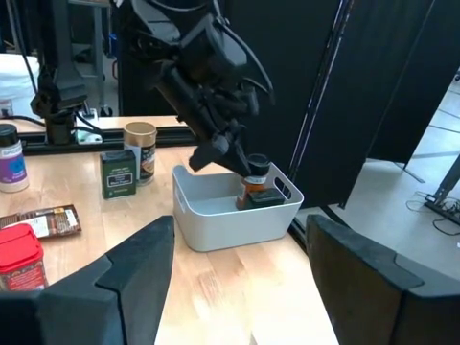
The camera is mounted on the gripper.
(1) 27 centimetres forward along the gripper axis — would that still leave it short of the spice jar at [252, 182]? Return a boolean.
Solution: True
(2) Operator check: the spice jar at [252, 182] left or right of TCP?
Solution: right
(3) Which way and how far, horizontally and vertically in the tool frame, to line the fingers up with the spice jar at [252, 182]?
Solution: 5.6 centimetres to the right / 13.6 centimetres down
